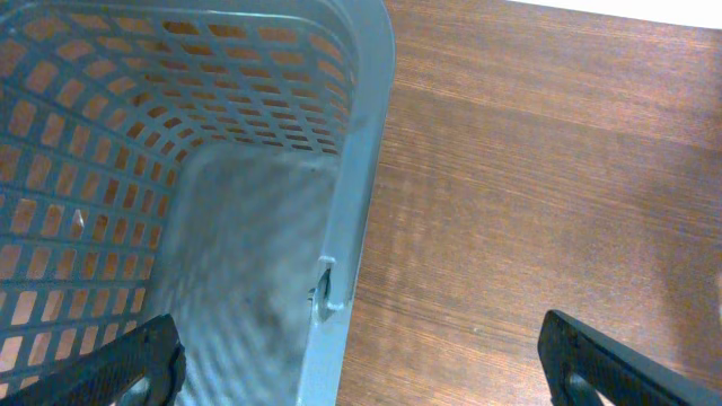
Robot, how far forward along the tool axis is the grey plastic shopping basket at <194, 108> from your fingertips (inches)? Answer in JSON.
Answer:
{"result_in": 11.4}
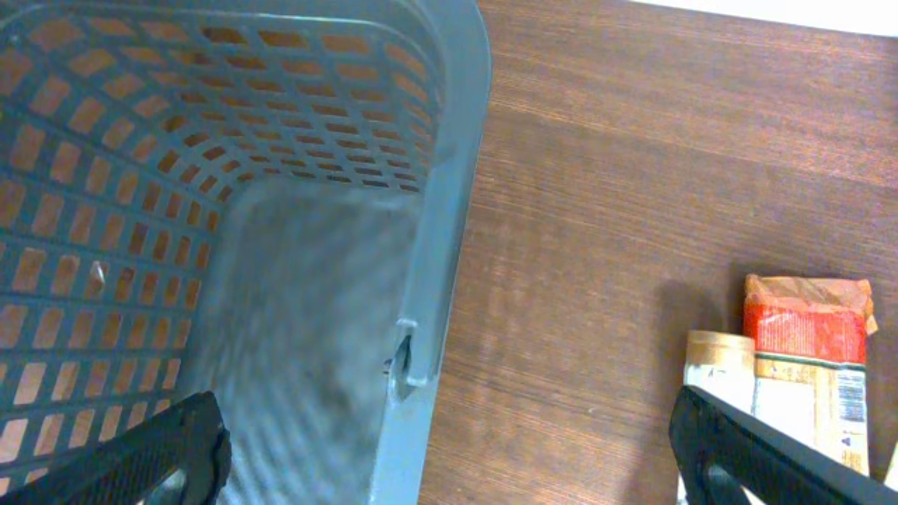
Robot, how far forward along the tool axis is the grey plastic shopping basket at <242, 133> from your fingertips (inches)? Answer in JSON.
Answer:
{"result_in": 11.3}
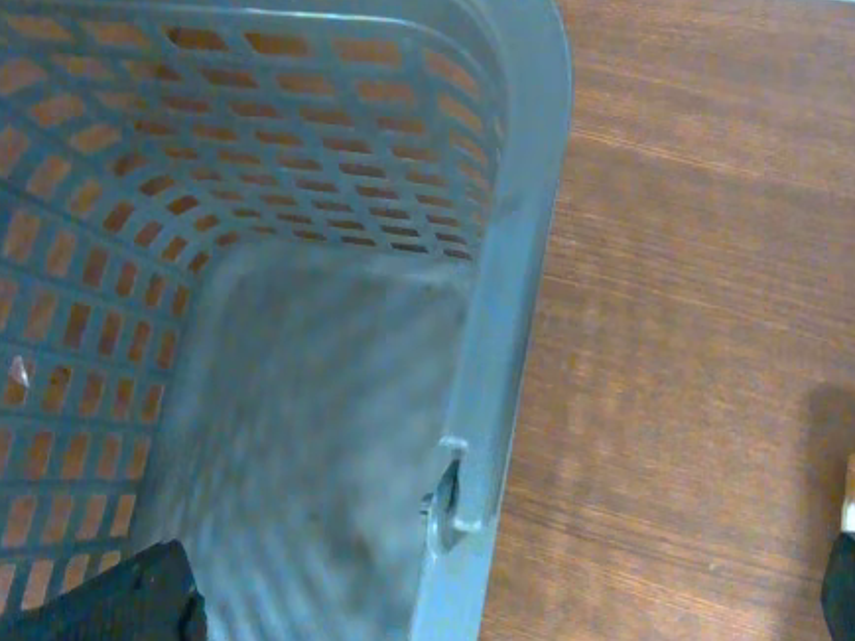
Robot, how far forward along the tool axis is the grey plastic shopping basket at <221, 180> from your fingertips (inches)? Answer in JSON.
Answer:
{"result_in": 11.5}
